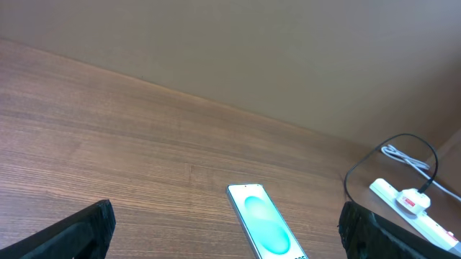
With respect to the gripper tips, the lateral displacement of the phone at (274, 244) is 2.3in to the right.
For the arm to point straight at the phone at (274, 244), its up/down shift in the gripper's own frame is 7.8in down.
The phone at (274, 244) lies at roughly 12.1in from the camera.
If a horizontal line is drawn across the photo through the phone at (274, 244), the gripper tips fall above it.
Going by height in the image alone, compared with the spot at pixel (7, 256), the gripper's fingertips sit higher.
